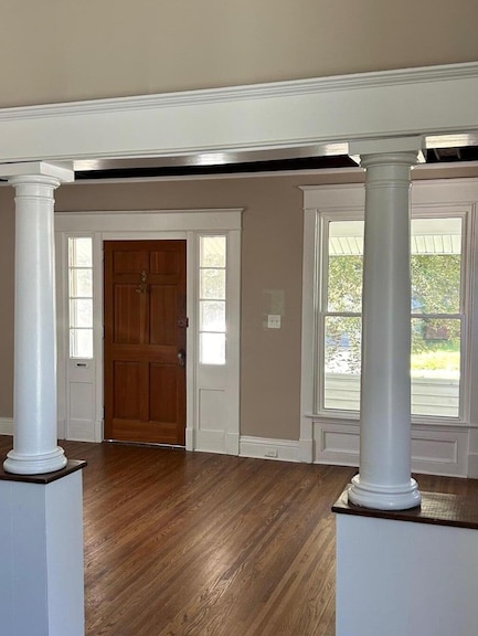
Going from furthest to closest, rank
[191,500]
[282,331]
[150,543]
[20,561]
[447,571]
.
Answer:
[282,331] > [191,500] > [150,543] > [20,561] > [447,571]

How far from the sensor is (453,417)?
5627 mm

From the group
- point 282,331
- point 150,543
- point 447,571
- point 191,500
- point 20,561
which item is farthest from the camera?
point 282,331

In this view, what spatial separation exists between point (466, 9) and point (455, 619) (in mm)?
1980

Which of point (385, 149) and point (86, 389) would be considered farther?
point (86, 389)

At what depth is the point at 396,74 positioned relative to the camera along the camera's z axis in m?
2.23

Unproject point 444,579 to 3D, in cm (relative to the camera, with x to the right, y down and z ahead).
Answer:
(68, 86, 225)

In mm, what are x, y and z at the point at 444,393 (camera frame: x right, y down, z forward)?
(1701, 627, 5661)

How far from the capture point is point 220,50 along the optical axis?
2.47 m

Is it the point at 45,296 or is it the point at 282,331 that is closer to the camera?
the point at 45,296

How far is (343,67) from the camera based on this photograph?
2328 mm

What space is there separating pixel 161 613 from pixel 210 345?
129 inches

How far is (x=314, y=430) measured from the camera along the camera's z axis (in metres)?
6.04

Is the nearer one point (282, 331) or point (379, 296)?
point (379, 296)

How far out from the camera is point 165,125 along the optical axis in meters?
2.53

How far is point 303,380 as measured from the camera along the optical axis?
6.03 m

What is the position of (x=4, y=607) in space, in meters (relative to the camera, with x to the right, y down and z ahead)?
(-0.94, 1.17, 2.74)

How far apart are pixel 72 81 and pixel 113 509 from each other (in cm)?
316

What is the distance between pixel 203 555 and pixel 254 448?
2.21 m

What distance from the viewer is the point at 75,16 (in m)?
2.66

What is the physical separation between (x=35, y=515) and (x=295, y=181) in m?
4.08

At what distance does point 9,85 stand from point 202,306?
3777 mm

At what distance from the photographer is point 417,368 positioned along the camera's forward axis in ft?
18.9
